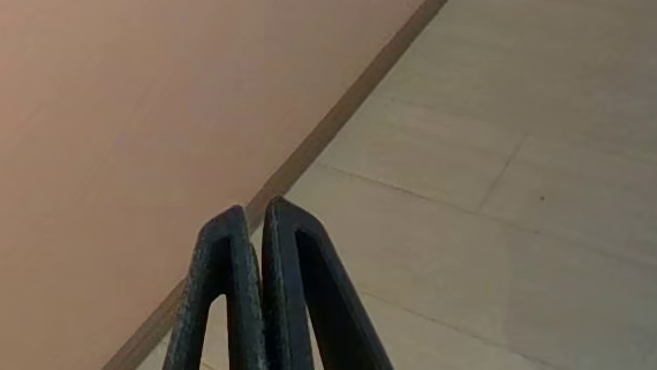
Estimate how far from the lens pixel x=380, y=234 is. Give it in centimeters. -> about 108.8 centimeters
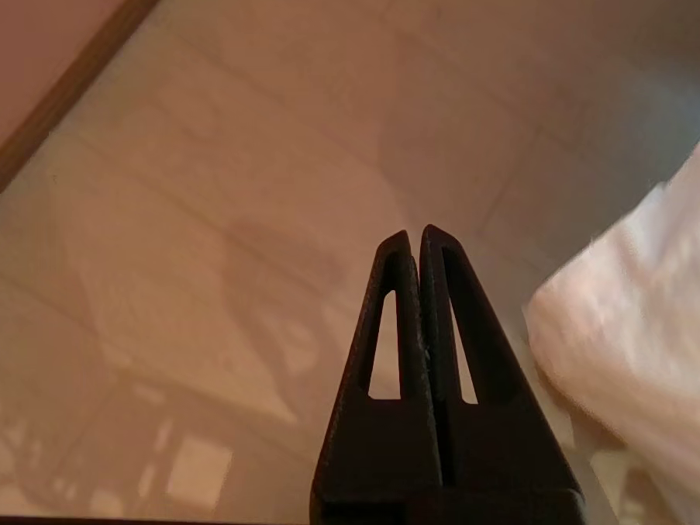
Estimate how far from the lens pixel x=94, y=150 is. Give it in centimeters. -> about 69.9 centimeters
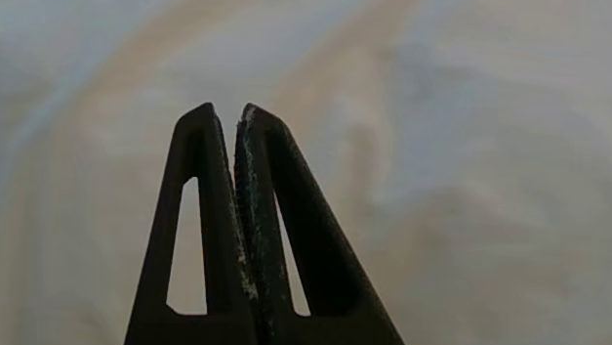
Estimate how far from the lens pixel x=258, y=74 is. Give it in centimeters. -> about 35.9 centimeters
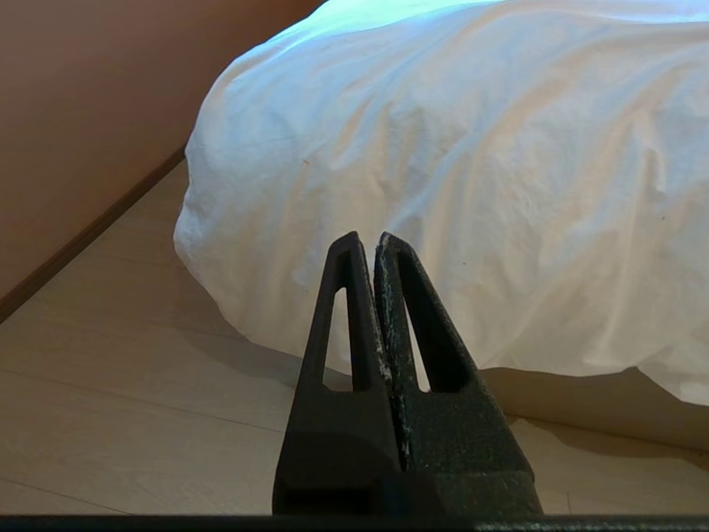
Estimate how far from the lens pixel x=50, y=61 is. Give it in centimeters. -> about 113.5 centimeters
